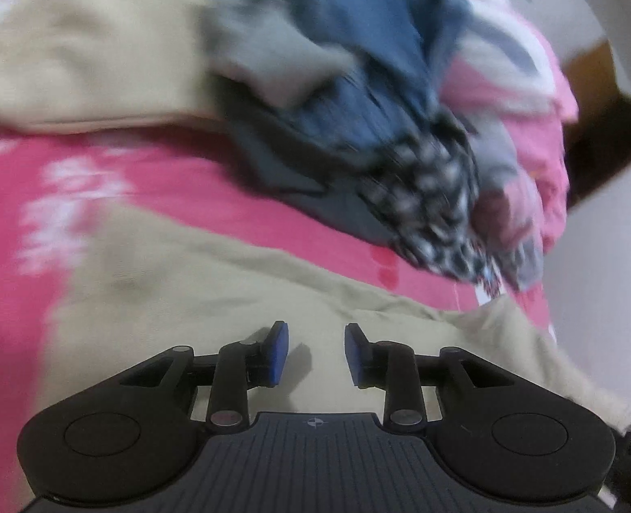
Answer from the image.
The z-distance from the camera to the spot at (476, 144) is 49.7 centimetres.
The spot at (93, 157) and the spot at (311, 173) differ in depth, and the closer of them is the spot at (93, 157).
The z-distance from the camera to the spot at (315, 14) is 16.9 centimetres.
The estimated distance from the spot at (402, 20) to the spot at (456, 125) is 18.4 centimetres.
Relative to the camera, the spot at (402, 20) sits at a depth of 22.3 centimetres.
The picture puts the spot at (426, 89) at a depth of 32.7 centimetres.
